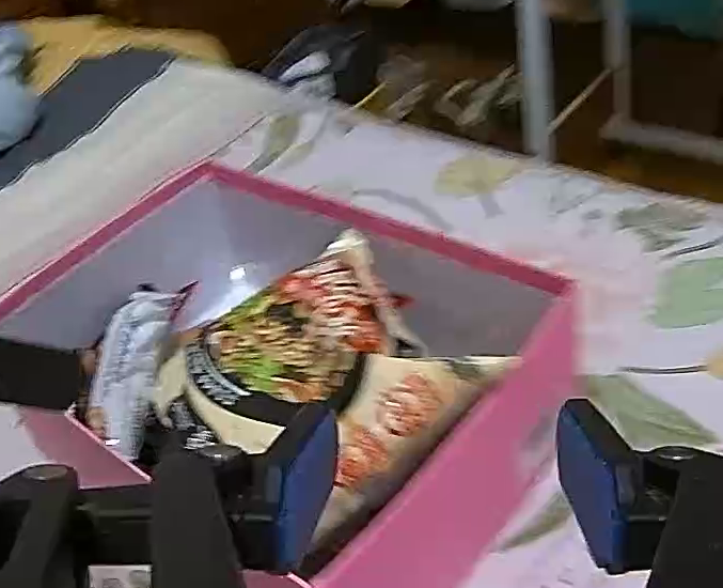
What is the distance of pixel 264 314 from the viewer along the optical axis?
41.2cm

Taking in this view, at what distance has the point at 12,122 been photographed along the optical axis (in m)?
0.882

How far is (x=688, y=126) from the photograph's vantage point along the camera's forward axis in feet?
4.623

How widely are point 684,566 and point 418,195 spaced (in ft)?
1.993

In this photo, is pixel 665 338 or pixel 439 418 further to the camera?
pixel 665 338

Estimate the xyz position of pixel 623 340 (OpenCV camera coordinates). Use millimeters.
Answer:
(166, 31, 490)

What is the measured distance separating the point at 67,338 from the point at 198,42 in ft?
2.597

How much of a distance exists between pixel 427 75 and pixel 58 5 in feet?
2.760

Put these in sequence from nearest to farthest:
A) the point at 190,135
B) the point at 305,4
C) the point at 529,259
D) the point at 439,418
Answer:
the point at 439,418 → the point at 529,259 → the point at 190,135 → the point at 305,4

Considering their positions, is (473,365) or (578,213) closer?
(473,365)

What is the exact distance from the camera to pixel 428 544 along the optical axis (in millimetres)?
335

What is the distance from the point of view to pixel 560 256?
56.8 cm

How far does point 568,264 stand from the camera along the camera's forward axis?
1.830 ft

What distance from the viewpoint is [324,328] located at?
0.377 metres

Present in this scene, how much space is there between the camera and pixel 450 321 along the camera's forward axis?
1.531 feet

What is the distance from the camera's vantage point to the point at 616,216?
0.593 metres

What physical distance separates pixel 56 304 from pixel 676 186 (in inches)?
44.79

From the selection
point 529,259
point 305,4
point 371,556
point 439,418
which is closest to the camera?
point 371,556

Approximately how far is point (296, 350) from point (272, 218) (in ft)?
0.529

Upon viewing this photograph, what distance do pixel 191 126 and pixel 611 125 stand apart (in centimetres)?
83.4

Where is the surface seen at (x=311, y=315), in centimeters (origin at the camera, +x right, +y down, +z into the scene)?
(-2.5, 1.1, 39.8)

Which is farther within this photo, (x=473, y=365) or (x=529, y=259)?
(x=529, y=259)

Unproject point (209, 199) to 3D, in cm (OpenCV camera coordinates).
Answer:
(-10.7, -6.5, 55.4)
